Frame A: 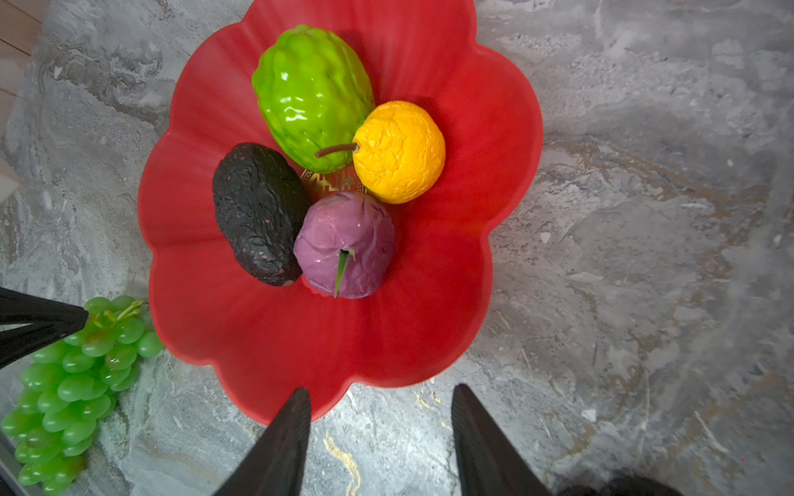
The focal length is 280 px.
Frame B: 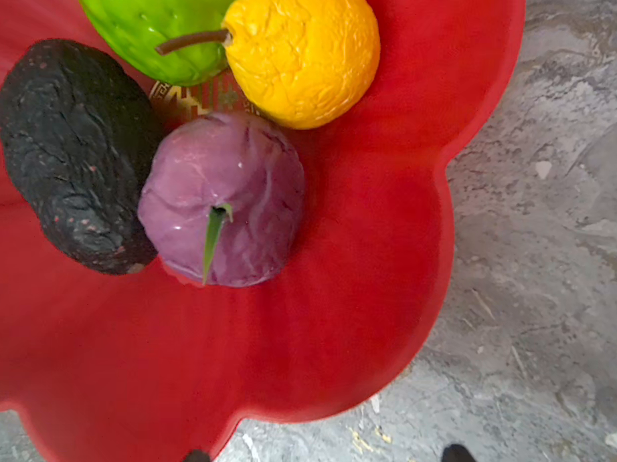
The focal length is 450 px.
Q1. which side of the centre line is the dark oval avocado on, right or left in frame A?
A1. Left

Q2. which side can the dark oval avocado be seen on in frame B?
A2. Left

